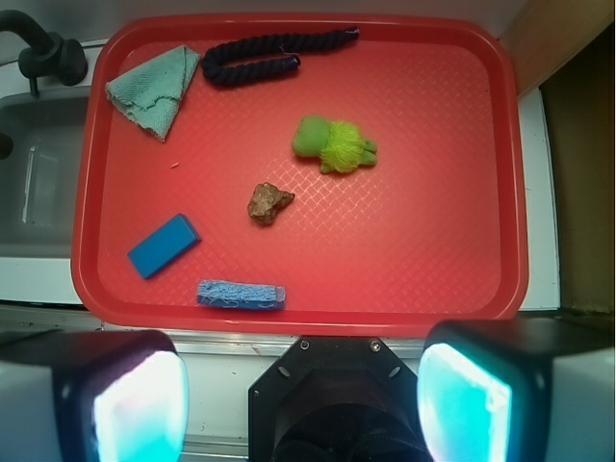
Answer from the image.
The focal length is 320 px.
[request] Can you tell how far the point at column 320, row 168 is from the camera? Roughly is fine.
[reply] Around 297 millimetres.
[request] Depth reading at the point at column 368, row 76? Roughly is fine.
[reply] Maybe 308 millimetres.
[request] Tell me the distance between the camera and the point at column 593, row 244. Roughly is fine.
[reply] 254 millimetres or so.
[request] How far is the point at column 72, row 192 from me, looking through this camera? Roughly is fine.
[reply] Around 311 millimetres.
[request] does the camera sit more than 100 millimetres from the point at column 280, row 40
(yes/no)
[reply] Yes
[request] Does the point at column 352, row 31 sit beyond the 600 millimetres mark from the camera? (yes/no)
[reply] No
